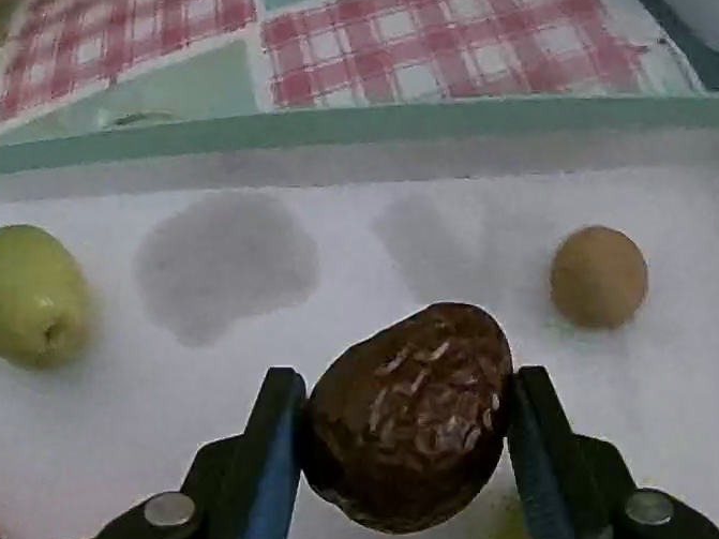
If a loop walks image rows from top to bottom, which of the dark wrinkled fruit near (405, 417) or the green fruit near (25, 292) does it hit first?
the green fruit

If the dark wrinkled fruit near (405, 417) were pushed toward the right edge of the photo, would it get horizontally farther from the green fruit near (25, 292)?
yes

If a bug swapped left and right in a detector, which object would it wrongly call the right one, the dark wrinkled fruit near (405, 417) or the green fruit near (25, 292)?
the green fruit

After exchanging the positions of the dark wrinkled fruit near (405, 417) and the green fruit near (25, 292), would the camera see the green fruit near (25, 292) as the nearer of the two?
yes

